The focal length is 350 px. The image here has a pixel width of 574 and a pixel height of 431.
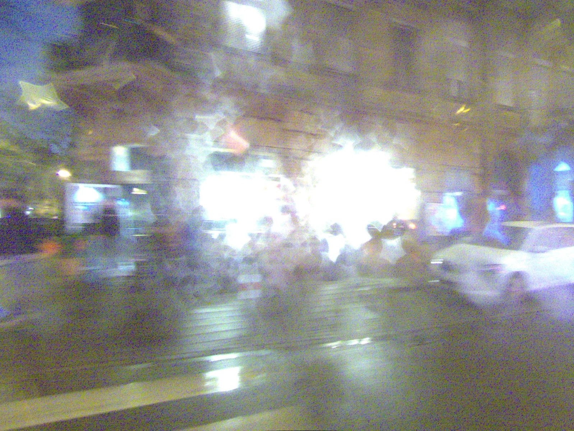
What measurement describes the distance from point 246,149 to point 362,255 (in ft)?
14.7

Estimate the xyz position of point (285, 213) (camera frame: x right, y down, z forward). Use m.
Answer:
(-0.04, -0.06, 9.41)

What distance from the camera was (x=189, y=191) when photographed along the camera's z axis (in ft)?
27.9

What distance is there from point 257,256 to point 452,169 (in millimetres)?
7687

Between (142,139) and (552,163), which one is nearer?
(142,139)

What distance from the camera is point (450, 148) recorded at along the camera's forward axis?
12.0 meters

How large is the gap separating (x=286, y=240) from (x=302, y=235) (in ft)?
1.72

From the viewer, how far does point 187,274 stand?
22.5 ft

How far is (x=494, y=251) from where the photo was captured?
6468mm

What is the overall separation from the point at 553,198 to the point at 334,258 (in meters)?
15.0

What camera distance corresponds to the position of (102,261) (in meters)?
9.09

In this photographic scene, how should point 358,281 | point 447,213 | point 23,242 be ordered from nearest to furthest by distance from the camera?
point 23,242, point 358,281, point 447,213

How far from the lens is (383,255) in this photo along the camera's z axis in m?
10.7

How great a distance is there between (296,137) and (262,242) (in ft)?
9.36

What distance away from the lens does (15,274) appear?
4981mm

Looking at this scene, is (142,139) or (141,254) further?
(142,139)

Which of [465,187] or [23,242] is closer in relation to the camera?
[23,242]

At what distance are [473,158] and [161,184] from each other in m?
10.5

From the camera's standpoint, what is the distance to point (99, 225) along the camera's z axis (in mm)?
8010

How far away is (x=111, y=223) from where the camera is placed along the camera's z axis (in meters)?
8.07

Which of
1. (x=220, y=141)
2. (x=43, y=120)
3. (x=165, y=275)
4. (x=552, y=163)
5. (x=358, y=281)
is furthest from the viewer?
(x=43, y=120)

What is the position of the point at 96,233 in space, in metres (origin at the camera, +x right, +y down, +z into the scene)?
(-4.15, 0.38, 7.98)

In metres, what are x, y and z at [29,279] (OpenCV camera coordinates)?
(-3.53, 0.84, 5.08)
